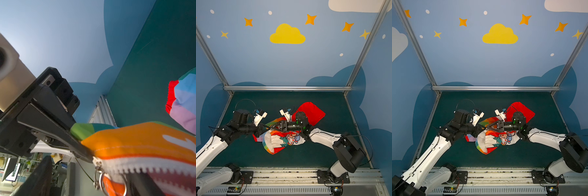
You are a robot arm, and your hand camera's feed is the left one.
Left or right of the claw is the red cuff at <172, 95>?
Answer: right
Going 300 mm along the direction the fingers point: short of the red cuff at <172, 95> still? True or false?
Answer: False.
